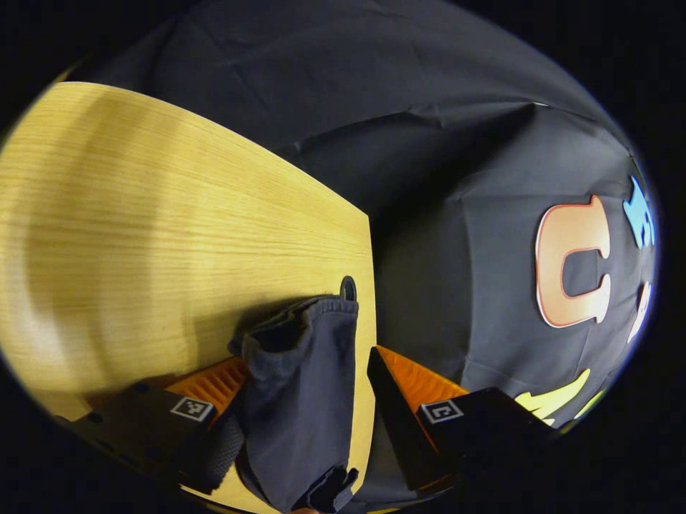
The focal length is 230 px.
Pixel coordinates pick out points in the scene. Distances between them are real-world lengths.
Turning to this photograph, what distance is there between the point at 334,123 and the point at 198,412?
0.550 m

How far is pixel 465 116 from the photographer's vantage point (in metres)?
0.365

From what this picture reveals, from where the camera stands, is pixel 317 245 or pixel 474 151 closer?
pixel 317 245

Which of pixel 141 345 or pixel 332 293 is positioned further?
pixel 332 293

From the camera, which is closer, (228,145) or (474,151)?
(228,145)

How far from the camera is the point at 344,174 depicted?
19.20 inches

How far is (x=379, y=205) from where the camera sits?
0.467 m

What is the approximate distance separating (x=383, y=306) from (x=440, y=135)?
0.430 meters

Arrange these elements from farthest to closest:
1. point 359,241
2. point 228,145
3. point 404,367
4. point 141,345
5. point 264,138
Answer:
point 264,138
point 359,241
point 228,145
point 404,367
point 141,345

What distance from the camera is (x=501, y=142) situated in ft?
1.124

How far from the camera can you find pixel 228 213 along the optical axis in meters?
0.124

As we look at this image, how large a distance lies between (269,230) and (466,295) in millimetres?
365

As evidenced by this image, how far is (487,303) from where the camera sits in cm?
35.4

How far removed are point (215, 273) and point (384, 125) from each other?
495mm

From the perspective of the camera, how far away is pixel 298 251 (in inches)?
7.71

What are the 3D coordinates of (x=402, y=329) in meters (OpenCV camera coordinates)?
(0.118, 0.159, 0.414)

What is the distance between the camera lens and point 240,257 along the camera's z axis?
13.2 centimetres

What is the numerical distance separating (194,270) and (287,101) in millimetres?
466

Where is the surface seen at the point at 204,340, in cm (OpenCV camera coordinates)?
(-7.3, 5.1, 9.8)

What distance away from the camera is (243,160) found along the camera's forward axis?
0.137 metres

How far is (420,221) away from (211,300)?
0.394 m

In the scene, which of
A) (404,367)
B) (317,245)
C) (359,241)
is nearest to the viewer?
(404,367)

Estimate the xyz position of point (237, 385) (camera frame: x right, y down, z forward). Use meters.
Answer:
(-0.047, 0.066, 0.080)
